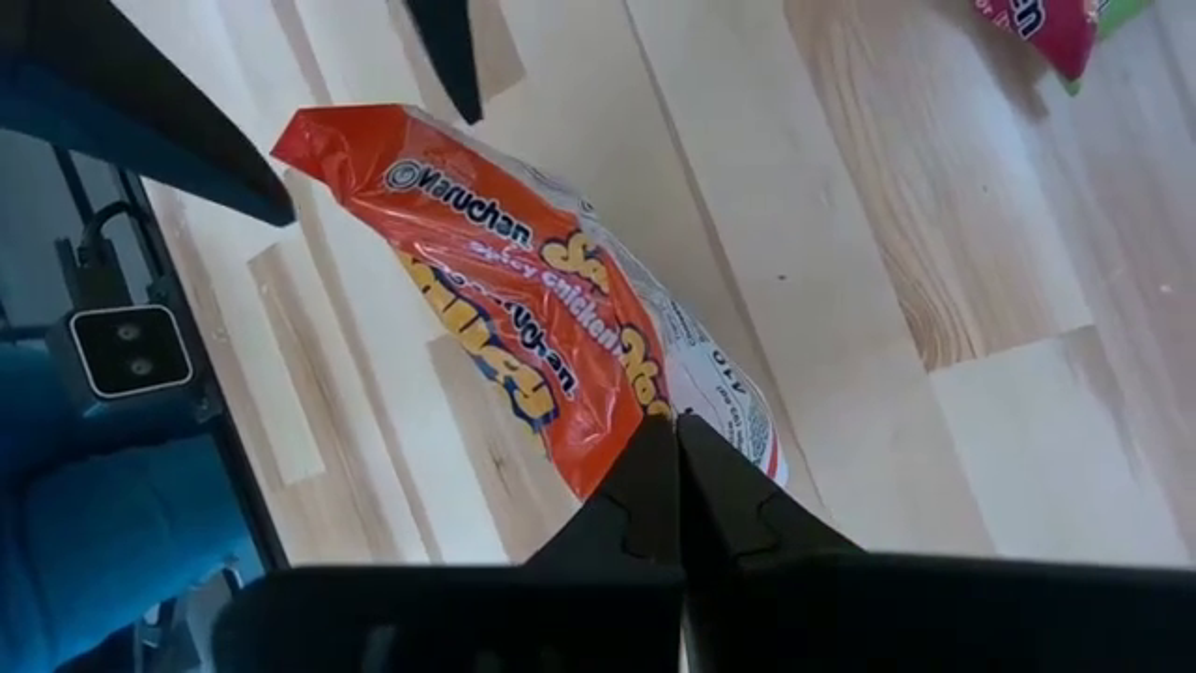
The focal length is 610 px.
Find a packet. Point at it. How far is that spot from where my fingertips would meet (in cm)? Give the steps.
Where the fingertips would meet: pixel (665, 443), depth ≈ 10.9 cm
Packet: pixel (574, 333), depth ≈ 12.4 cm
Ahead = object depth - fingertip depth = 12.4 - 10.9 = 1.5 cm
Right of the fingertips ≈ -1.7 cm
Down from the fingertips ≈ -2.0 cm
Total distance = √(ahead² + right² + down²) = √(1.5² + (-1.7)² + (-2.0)²) = 3.0 cm
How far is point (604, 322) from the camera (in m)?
0.121
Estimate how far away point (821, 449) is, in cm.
20.0
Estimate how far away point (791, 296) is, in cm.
19.6
